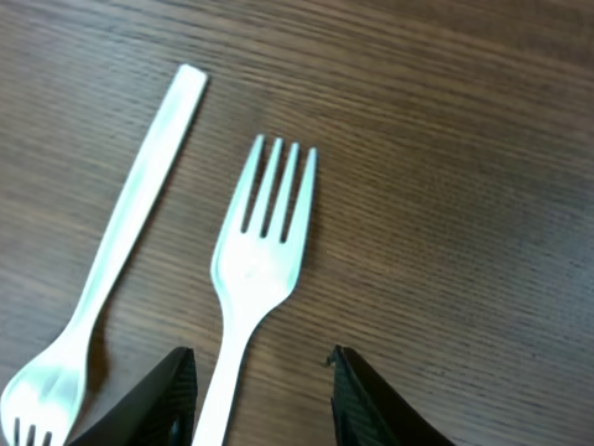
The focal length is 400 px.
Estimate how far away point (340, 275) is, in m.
0.143
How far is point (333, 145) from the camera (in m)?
0.134
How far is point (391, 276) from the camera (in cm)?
14.2
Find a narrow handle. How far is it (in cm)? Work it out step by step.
Pixel: (159, 150)
Endpoints: (75, 333), (195, 68)
Apparent size = sqrt((195 - 75)^2 + (333 - 68)^2) = 291 px
True size ≈ 10.4 cm
Distance from the camera = focal length * true size / apparent size = 400 * 10.4 / 291 = 14.3 cm
